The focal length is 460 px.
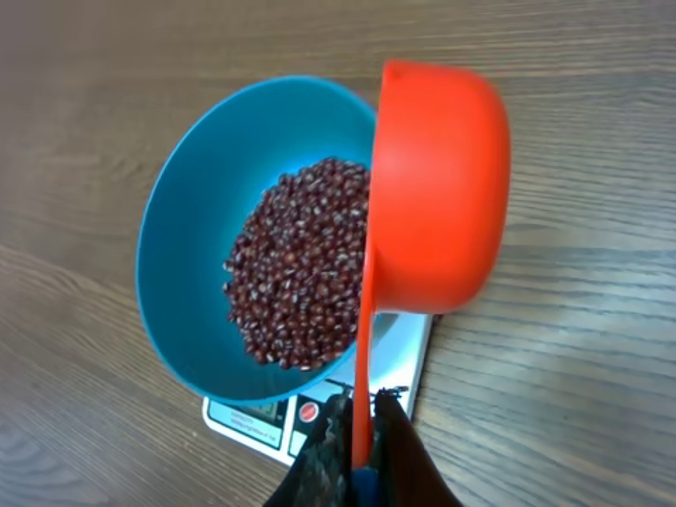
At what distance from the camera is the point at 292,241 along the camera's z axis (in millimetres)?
273

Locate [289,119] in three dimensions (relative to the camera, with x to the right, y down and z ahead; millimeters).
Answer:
(-28, -79, 270)

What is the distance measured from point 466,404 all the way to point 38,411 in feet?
1.359

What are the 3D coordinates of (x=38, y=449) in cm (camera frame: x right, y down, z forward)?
(-27.7, 18.3, 44.6)

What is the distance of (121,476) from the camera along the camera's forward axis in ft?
1.270

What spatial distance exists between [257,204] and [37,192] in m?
0.372

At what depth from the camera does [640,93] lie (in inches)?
9.79

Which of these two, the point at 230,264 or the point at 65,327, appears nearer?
the point at 230,264

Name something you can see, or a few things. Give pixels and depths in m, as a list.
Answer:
- orange scoop (438,185): 0.097 m
- scale (400,358): 0.265 m

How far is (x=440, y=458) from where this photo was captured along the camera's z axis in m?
0.264

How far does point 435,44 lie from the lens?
1.062 ft

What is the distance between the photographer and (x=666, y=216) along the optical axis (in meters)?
0.230

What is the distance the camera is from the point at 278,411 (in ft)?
1.001

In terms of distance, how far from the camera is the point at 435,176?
0.319ft

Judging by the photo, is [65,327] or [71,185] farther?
[71,185]

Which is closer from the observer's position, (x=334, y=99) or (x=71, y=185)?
(x=334, y=99)

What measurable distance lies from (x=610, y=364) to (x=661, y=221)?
81mm

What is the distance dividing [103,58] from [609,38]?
0.520 meters
